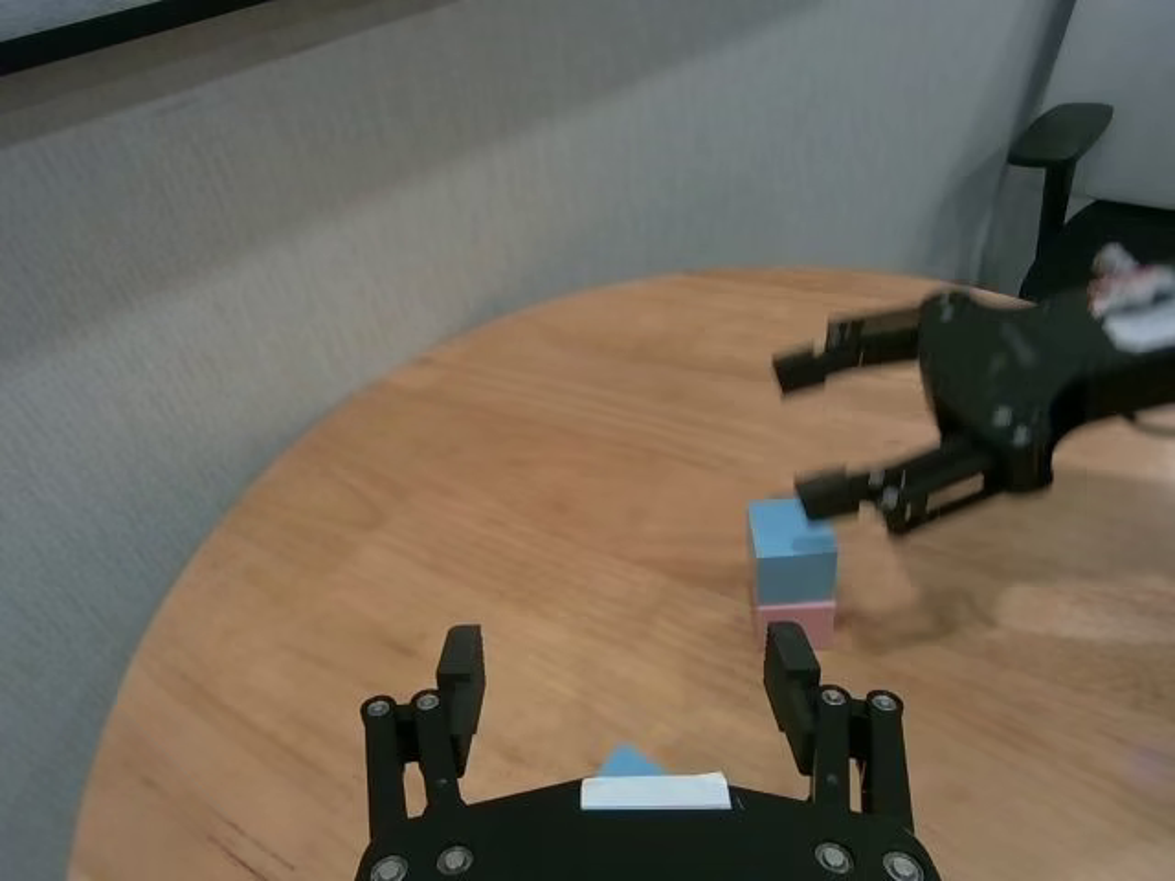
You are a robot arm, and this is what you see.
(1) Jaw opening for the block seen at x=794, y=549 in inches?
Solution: 1.2
